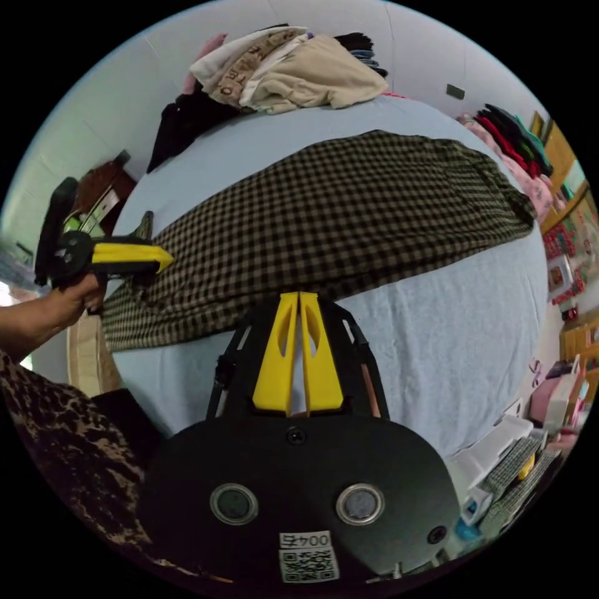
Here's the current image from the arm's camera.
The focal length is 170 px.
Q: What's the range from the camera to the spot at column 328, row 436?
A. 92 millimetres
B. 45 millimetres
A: B
